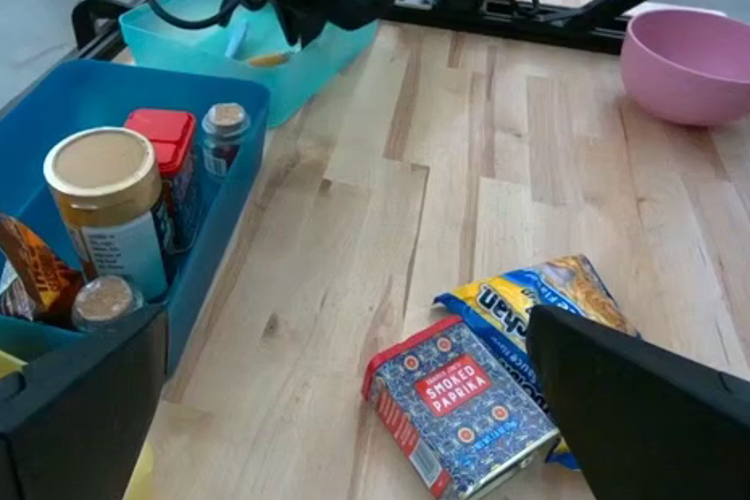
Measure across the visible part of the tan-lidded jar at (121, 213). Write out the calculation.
Real size ≈ 5.2 cm
Edges: (67, 226), (163, 205)
Size in pixels = √((163 - 67)² + (226 - 205)²) = 98 px
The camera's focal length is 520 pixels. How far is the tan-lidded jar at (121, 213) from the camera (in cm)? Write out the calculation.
Depth = focal length · real size / size in pixels = 520 · 5.2 / 98 = 27.6 cm
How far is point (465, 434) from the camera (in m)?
0.255
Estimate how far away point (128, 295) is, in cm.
28.7
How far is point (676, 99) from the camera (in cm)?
48.8
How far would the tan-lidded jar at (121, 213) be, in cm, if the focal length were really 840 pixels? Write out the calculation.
Depth = focal length · real size / size in pixels = 840 · 5.2 / 98 = 44.6 cm
